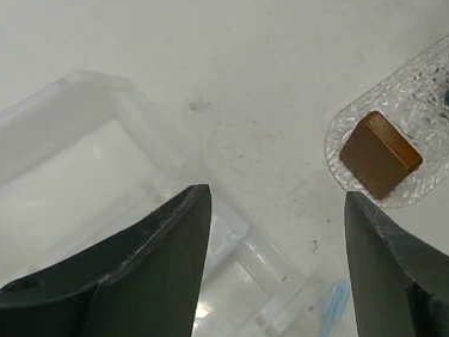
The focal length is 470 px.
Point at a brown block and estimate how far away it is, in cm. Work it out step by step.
Position in the image: (377, 154)
Edges: (354, 132), (402, 180)
Size in the image = √((402 - 354)² + (180 - 132)²) = 68 px
True size ≈ 5.7 cm
Depth = focal length × true size / size in the image = 470 × 5.7 / 68 = 39.4 cm
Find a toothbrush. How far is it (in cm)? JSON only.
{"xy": [334, 304], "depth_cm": 34.9}
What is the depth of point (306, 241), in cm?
42.0
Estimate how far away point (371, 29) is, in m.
0.534
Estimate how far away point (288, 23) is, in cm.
51.9
